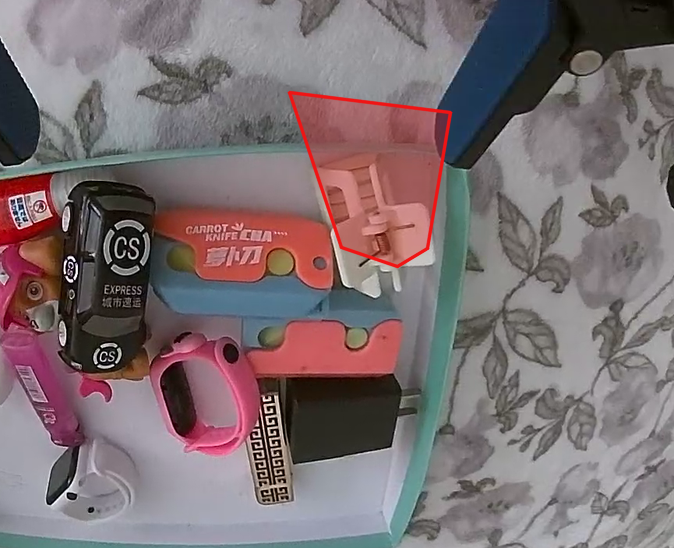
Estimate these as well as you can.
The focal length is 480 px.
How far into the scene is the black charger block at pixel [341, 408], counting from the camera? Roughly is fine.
The black charger block at pixel [341, 408] is at a depth of 21 centimeters.

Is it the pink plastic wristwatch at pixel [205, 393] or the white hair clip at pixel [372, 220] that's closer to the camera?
Of the pink plastic wristwatch at pixel [205, 393] and the white hair clip at pixel [372, 220], the one in front from the camera's view is the white hair clip.

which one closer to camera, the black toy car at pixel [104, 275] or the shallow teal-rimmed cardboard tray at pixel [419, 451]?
Between the shallow teal-rimmed cardboard tray at pixel [419, 451] and the black toy car at pixel [104, 275], the nearer to the camera turns out to be the black toy car.

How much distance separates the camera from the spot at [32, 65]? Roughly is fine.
The distance from the camera to the spot at [32, 65] is 15 centimeters.

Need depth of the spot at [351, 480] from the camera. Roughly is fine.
From the lens, the spot at [351, 480] is about 27 centimeters away.

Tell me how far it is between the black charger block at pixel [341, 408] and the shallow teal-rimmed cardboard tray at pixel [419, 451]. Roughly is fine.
In the real scene, the black charger block at pixel [341, 408] and the shallow teal-rimmed cardboard tray at pixel [419, 451] are separated by 6 centimeters, point to point.

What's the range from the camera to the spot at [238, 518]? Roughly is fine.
As far as I can tell, the spot at [238, 518] is 27 centimeters from the camera.

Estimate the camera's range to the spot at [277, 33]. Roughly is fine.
In this image, the depth of the spot at [277, 33] is roughly 17 centimeters.

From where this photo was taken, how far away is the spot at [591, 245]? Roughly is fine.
Relative to the camera, the spot at [591, 245] sits at a depth of 24 centimeters.

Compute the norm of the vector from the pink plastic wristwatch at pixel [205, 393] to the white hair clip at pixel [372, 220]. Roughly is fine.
Between the pink plastic wristwatch at pixel [205, 393] and the white hair clip at pixel [372, 220], the distance is 13 centimeters.

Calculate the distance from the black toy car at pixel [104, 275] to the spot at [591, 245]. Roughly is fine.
Taking depth into account, the black toy car at pixel [104, 275] and the spot at [591, 245] are 24 centimeters apart.

